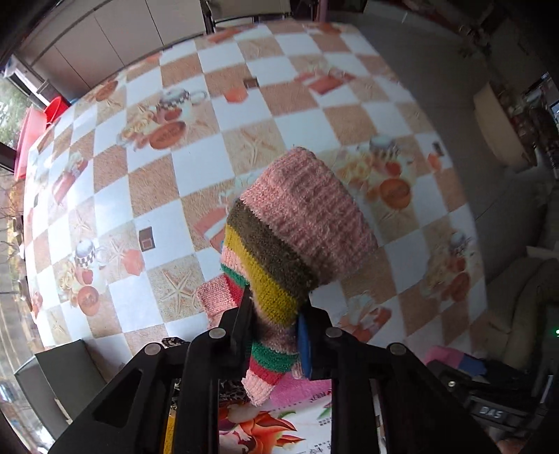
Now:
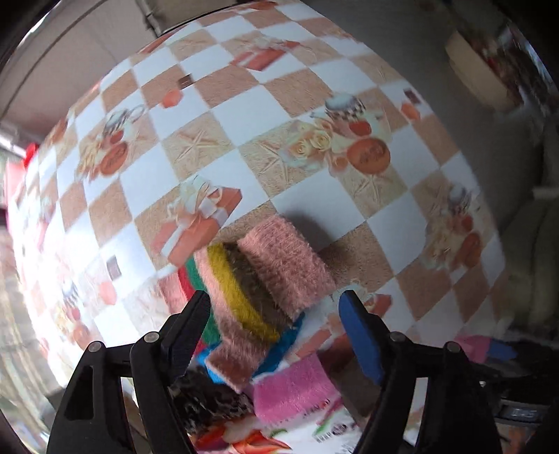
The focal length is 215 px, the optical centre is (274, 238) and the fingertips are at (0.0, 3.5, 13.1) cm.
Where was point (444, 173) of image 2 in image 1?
[450, 220]
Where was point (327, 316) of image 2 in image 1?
[340, 317]
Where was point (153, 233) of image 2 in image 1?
[199, 215]
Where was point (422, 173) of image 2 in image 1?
[433, 215]
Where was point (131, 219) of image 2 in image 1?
[178, 197]
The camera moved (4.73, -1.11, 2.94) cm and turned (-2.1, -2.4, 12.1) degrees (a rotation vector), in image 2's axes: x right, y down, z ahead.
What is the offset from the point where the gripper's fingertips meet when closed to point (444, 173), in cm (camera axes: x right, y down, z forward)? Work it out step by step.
In image 1: (450, 220)
Lens distortion: too large to triangulate
Estimated depth: about 19.0 cm
Right of the camera: about 20.6 cm
Down from the camera: about -7.8 cm
Offset = (right, down, depth) - fingertips = (20.6, -7.8, 19.0) - (0.0, 3.5, 13.1) = (20.6, -11.3, 5.9) cm
Between the fingers? no
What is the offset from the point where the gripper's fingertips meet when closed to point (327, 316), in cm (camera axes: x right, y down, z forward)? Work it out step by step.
In image 1: (340, 317)
Lens distortion: too large to triangulate
Estimated depth: about 18.3 cm
Right of the camera: about 4.8 cm
Down from the camera: about 7.1 cm
Offset = (right, down, depth) - fingertips = (4.8, 7.1, 18.3) - (0.0, 3.5, 13.1) = (4.8, 3.6, 5.2) cm
Between the fingers? no
